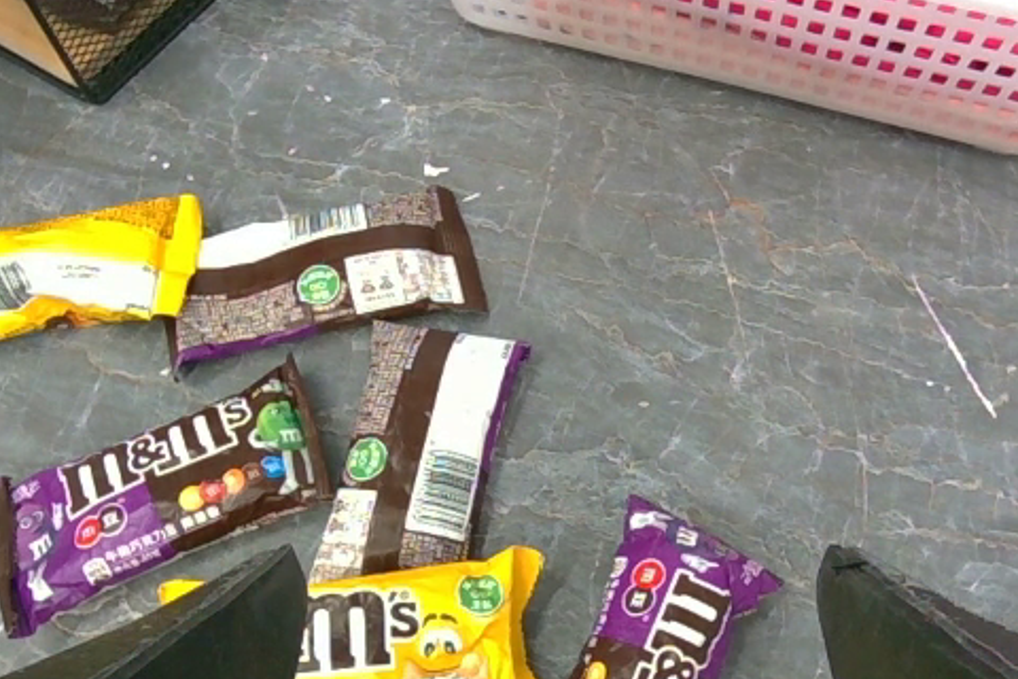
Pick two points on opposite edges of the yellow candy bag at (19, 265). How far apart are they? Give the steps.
Physical size ~ 3.9 cm
Opposite edges: (14, 228), (30, 333)
Size in the image = sqrt((30 - 14)**2 + (333 - 228)**2) = 106 px
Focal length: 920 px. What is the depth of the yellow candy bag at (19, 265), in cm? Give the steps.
Distance from the camera = focal length * physical size / size in the image = 920 * 3.9 / 106 = 33.8 cm
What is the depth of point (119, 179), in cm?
39.8
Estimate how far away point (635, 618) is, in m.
0.30
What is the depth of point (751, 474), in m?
0.35
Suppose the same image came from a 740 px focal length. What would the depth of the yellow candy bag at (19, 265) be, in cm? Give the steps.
Distance from the camera = focal length * physical size / size in the image = 740 * 3.9 / 106 = 27.2 cm
